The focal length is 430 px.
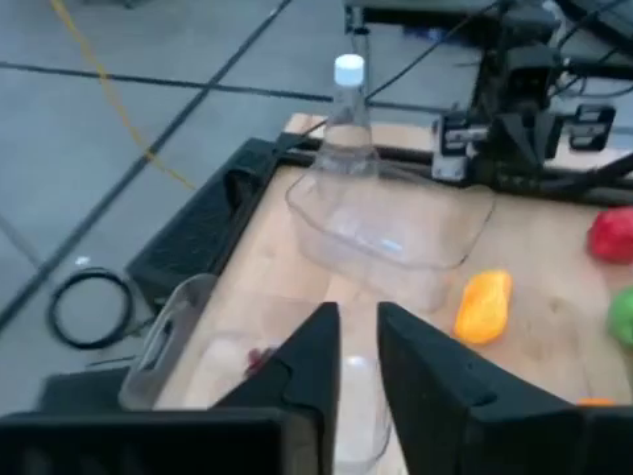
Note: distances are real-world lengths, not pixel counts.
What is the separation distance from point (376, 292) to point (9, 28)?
4172 millimetres

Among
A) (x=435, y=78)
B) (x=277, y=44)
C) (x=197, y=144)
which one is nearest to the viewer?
(x=197, y=144)

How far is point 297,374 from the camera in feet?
0.22

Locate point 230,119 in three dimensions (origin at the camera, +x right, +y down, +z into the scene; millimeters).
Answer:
(-482, -657, 2385)

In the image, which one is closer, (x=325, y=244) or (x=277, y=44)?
(x=325, y=244)

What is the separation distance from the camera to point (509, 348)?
525mm

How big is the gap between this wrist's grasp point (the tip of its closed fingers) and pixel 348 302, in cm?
47.6

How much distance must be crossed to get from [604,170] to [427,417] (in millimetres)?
750

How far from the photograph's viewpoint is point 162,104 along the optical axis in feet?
8.28

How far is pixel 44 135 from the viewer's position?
234.9 centimetres

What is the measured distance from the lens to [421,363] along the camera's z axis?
73 millimetres

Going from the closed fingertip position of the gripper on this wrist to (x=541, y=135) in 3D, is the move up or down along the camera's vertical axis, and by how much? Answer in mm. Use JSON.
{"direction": "up", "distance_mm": 129}

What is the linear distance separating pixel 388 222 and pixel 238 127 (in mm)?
1819

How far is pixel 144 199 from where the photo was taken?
195.7 centimetres

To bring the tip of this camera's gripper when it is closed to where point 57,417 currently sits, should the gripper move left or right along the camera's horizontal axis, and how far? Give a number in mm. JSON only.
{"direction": "left", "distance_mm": 32}

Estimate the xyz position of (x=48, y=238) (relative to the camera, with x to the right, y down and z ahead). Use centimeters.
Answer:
(-114.2, 0.3, 180.2)

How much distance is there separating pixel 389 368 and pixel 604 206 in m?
0.75

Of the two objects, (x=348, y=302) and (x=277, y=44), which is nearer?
(x=348, y=302)

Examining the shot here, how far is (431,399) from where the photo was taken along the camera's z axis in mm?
69

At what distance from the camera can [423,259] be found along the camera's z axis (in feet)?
2.03

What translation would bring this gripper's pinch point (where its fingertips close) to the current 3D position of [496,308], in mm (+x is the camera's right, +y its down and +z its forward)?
(205, 64, 399)

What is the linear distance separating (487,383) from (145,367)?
44.5cm

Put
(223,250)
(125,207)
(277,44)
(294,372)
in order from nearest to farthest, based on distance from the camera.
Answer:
1. (294,372)
2. (223,250)
3. (125,207)
4. (277,44)

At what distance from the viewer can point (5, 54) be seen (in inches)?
120.64

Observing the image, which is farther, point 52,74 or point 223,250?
point 52,74

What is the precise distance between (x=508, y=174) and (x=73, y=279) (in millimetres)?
1567

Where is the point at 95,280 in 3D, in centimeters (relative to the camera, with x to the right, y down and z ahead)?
(-84.4, 16.4, 162.1)
